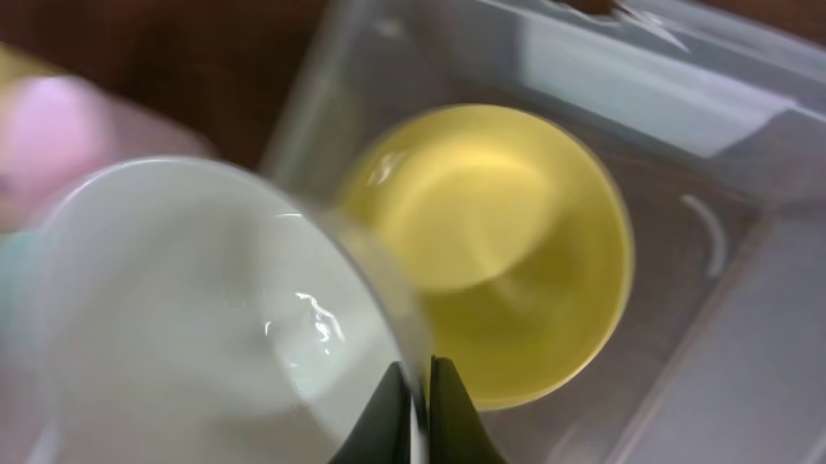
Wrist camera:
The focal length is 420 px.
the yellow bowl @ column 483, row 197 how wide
9.8 cm
